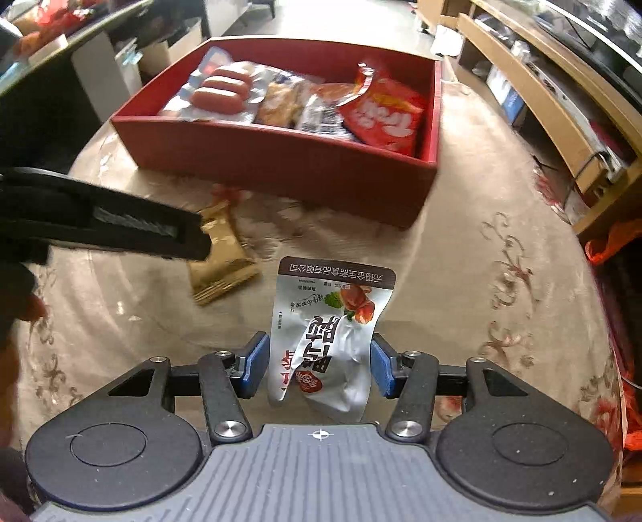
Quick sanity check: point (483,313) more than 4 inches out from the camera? Yes.
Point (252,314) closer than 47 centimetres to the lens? Yes.
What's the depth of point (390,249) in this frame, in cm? Around 21.2 centimetres.
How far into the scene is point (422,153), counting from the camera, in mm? Around 195 millimetres.
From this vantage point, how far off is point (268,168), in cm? Around 20.3 centimetres.
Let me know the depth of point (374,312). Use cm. Around 13.4 centimetres.
